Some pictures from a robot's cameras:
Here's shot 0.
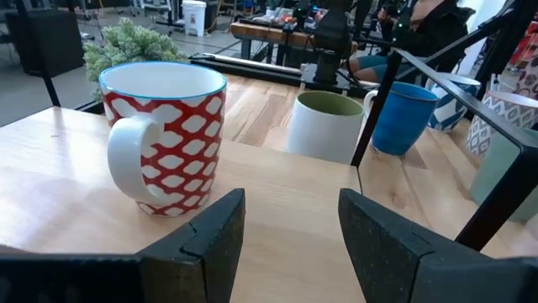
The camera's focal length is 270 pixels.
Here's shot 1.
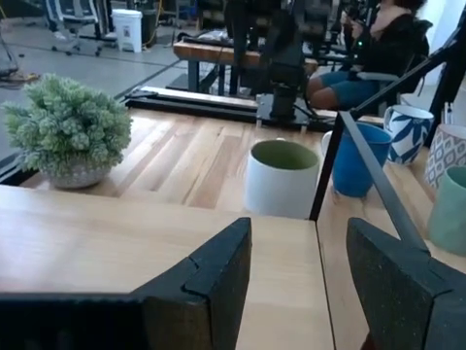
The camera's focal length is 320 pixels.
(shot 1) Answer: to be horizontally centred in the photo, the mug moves left.
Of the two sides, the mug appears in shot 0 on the left.
